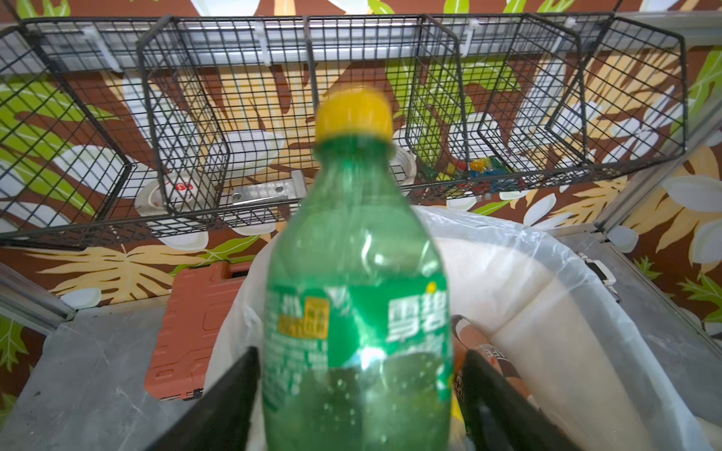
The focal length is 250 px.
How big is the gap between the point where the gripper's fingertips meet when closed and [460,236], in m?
0.160

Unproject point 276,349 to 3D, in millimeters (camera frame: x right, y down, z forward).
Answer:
(-25, 36, 77)

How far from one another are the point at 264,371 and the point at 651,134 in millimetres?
726

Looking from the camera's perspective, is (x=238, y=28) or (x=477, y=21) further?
(x=477, y=21)

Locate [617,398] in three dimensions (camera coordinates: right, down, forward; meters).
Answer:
(0.156, 0.099, 0.153)

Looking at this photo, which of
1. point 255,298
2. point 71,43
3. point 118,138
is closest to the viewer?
point 255,298

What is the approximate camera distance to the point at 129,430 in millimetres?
353

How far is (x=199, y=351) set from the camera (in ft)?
1.206

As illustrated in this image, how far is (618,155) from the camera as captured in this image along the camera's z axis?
497 millimetres

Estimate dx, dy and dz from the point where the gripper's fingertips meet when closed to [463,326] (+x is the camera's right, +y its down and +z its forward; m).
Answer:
(0.113, 0.052, 0.178)

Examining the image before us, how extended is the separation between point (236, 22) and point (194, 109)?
0.116 meters

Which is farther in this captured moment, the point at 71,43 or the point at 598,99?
the point at 598,99

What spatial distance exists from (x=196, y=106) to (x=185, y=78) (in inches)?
1.13

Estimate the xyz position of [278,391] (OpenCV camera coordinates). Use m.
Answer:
(-0.024, 0.047, 0.076)

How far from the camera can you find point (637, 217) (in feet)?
1.942

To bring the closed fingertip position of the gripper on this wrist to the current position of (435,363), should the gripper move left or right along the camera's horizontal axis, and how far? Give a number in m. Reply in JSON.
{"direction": "right", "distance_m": 0.024}

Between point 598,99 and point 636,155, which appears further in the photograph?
point 636,155

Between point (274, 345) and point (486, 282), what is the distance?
0.219 m

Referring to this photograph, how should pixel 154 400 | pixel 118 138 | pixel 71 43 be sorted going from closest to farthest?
1. pixel 71 43
2. pixel 118 138
3. pixel 154 400

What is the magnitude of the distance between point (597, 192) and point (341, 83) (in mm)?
630

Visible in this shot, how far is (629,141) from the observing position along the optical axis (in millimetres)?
476

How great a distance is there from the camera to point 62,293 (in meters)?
0.449

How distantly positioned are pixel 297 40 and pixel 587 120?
473mm

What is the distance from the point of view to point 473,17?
0.823 feet

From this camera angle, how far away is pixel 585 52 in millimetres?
305

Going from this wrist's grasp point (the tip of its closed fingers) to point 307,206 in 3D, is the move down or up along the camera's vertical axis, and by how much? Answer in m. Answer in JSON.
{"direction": "up", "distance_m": 0.057}

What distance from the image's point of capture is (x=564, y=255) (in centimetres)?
19.2
